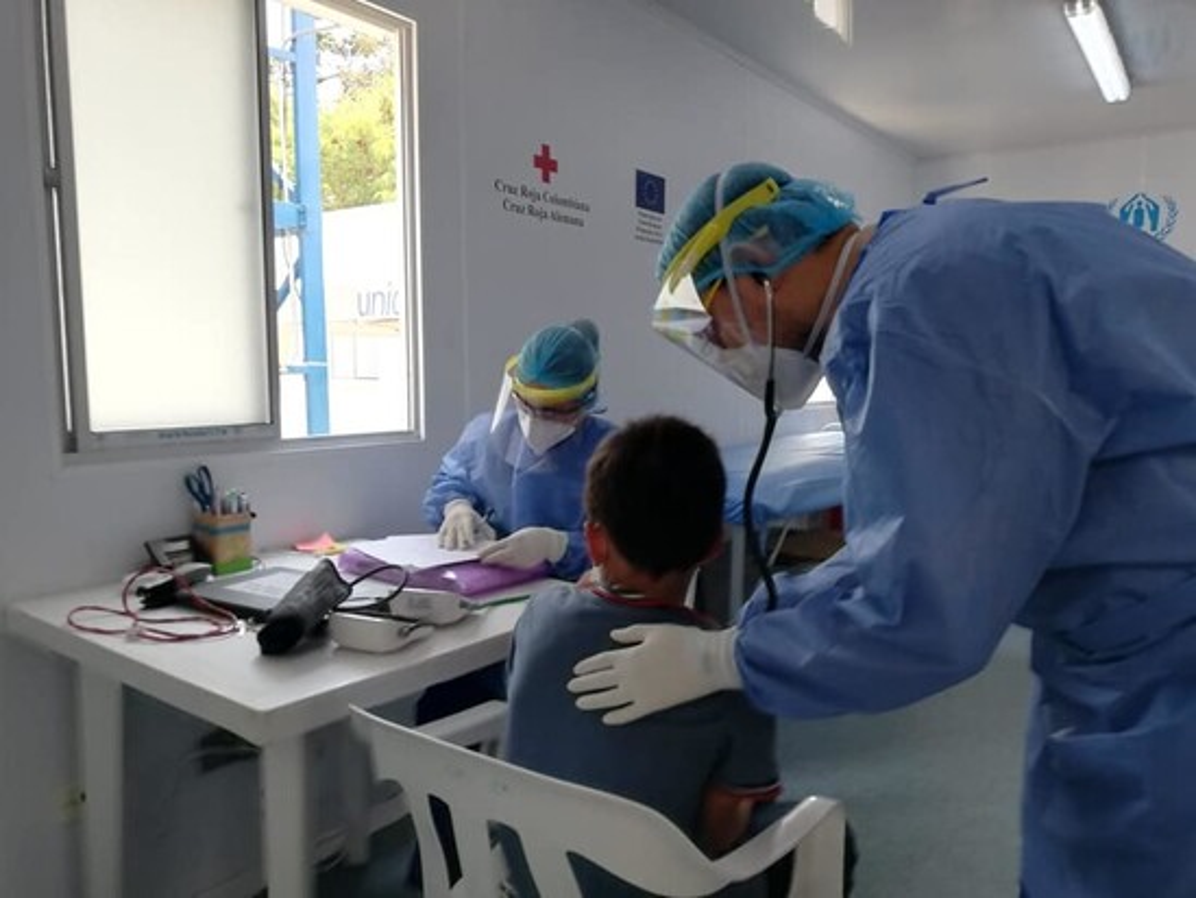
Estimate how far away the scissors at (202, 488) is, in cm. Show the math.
Edges: (198, 465), (210, 512)
Real size parallel to the image plane ≈ 9.9 cm
Size in pixels = √((210 - 198)² + (512 - 465)²) = 49 px
Focal length ≈ 840 px
Distance from the camera = focal length · real size / size in pixels = 840 · 9.9 / 49 = 169.7 cm
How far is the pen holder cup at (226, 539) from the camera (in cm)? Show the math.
Edges: (192, 539), (252, 539)
Real size parallel to the image plane ≈ 11.9 cm
Size in pixels = 252 - 192 = 60 px
Distance from the camera = focal length · real size / size in pixels = 840 · 11.9 / 60 = 166.6 cm
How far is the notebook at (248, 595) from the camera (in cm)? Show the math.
Edges: (195, 594), (302, 571)
Real size parallel to the image plane ≈ 18.9 cm
Size in pixels = √((302 - 195)² + (594 - 571)²) = 109 px
Distance from the camera = focal length · real size / size in pixels = 840 · 18.9 / 109 = 145.7 cm
